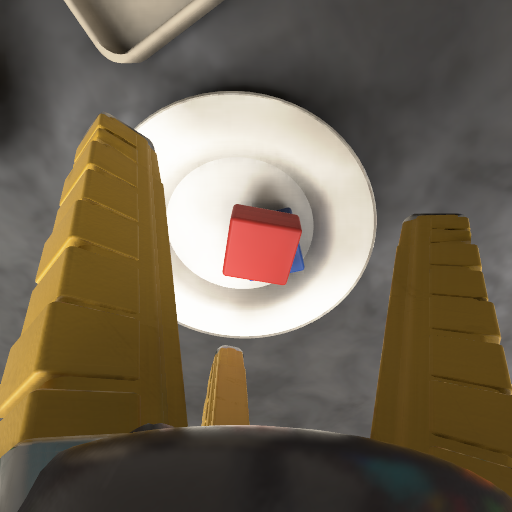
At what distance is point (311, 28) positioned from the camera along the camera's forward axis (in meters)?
0.13

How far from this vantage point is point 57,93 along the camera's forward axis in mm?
147

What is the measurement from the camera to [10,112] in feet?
0.50

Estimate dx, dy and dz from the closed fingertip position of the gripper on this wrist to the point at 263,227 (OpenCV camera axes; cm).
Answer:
(0.1, -1.4, 0.2)

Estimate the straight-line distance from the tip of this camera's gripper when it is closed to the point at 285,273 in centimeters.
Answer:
2.2

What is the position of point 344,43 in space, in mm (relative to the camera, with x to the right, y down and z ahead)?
(39, -94, 133)

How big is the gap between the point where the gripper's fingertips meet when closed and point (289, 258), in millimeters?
18

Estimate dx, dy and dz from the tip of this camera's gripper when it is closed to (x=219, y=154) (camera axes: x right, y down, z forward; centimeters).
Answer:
(-2.1, -5.2, 1.6)

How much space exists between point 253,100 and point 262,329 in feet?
0.46

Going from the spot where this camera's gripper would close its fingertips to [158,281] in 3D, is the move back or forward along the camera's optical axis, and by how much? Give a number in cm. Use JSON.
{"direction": "back", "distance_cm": 6.8}

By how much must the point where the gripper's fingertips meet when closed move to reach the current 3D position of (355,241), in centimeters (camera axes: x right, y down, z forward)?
(5.2, -0.9, 3.0)

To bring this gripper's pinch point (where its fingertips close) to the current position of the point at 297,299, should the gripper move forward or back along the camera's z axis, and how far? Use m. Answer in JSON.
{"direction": "forward", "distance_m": 0.056}

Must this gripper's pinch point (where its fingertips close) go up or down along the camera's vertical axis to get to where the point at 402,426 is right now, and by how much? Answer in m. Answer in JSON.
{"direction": "down", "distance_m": 0.032}

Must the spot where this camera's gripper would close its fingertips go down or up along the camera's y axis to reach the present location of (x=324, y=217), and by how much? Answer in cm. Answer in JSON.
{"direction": "up", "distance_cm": 2.2}

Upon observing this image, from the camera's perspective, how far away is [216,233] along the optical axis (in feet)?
0.59

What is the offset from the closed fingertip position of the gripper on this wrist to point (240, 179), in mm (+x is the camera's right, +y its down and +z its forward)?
(-11, -42, 27)

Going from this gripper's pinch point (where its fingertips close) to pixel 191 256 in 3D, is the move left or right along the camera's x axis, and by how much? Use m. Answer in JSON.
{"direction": "left", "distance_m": 0.043}

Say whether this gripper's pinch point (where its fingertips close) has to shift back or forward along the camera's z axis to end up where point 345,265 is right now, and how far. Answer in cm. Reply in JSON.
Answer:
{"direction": "forward", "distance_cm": 3.9}

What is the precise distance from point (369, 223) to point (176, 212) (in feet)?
0.35

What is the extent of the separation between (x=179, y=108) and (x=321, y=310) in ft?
0.46
